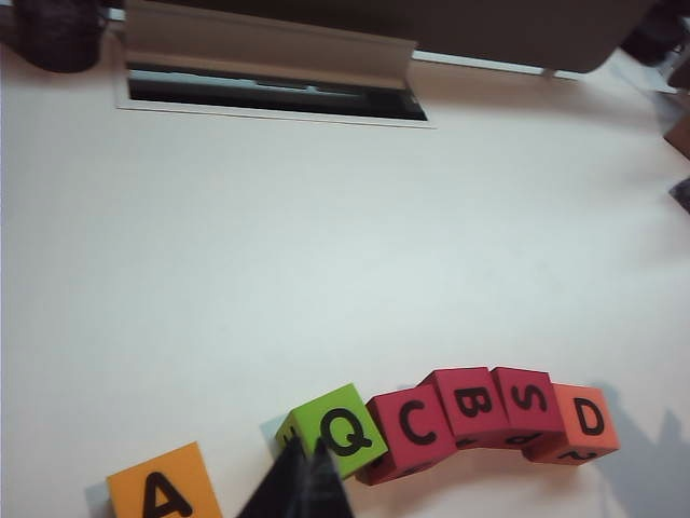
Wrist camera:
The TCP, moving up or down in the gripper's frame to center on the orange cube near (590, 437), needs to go 9.2 in down.
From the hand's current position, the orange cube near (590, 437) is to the right.
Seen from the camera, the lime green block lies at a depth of 13.0 in.
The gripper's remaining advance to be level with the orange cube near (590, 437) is 8.3 in.
